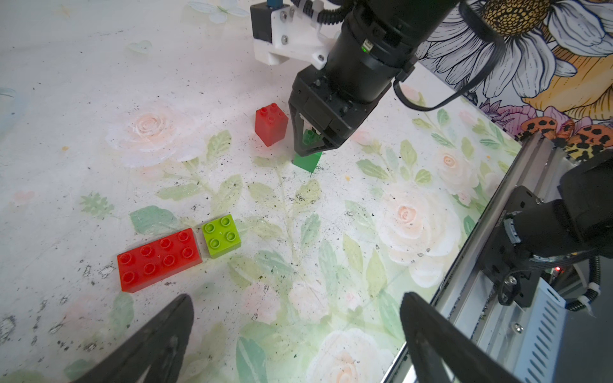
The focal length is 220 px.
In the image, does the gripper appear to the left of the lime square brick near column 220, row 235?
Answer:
nope
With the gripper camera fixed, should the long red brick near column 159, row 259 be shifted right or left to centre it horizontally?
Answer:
right
